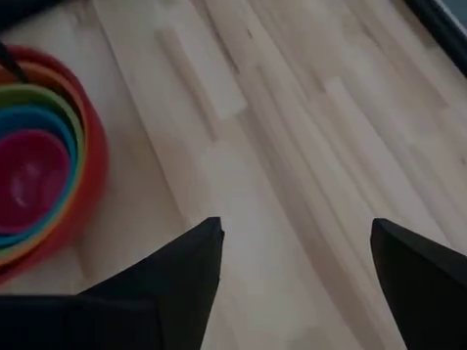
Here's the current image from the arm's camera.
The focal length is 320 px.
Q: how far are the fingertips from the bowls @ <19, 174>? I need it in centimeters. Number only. 42.2
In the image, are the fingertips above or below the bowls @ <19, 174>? below
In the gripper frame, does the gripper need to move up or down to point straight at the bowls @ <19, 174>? down
